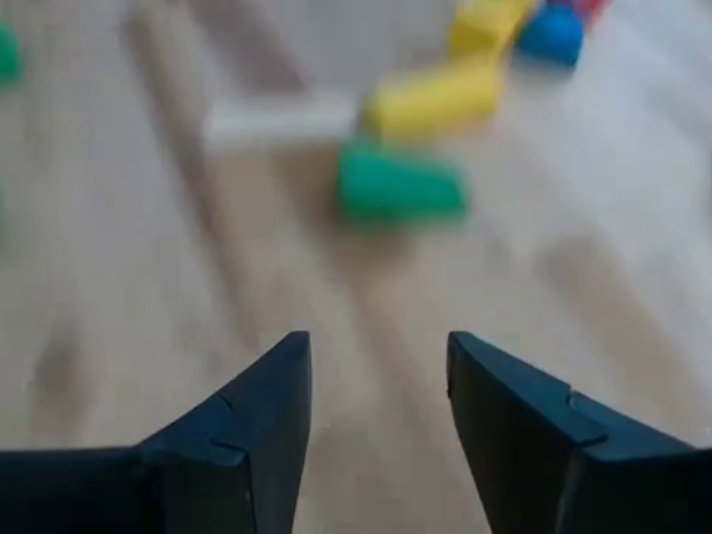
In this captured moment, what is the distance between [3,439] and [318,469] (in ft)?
0.361

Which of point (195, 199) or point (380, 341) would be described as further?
point (195, 199)

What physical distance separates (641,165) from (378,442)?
200 mm

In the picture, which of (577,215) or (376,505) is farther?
(577,215)

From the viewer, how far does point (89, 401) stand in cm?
17.2

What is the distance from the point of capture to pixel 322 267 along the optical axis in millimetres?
209

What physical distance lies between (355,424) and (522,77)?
0.223 metres

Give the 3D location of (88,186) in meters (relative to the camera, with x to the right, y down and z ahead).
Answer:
(-0.126, -0.038, 0.222)

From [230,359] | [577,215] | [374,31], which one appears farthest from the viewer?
[374,31]

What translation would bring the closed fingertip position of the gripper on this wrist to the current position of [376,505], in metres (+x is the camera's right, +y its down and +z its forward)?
(0.000, 0.062, 0.054)

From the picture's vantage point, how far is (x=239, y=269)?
0.206m

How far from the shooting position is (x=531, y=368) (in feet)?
0.282

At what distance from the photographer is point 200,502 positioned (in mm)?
44

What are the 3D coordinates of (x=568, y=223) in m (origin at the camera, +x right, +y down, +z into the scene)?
(0.100, -0.021, 0.232)

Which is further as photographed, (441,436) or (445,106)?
(445,106)

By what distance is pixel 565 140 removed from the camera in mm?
261

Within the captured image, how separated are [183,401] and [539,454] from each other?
5.55 inches

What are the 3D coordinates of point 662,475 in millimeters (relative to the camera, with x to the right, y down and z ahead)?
(29, 20, 46)

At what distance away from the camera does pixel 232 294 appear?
199 mm

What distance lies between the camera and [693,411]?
189mm

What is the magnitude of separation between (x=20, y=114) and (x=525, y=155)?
26.2cm

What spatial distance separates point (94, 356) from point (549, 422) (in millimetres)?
171

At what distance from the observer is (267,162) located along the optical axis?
23.8 centimetres

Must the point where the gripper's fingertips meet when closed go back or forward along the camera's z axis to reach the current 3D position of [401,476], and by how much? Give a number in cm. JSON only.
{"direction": "forward", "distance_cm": 5.9}

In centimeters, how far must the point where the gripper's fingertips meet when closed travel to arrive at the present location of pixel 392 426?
7.8

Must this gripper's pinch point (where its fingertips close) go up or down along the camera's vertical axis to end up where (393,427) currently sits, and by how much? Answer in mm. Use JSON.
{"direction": "down", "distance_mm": 40}

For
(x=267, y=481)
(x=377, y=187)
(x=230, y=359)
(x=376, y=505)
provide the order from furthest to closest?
(x=377, y=187) > (x=230, y=359) > (x=376, y=505) > (x=267, y=481)
